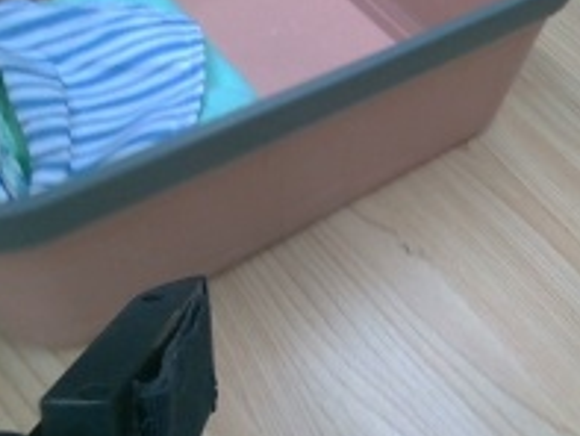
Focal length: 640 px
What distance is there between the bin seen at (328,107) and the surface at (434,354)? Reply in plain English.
Somewhere around 105mm.

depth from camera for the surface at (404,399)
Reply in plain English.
The camera is 229mm from the surface at (404,399).

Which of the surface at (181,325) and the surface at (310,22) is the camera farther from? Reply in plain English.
the surface at (310,22)

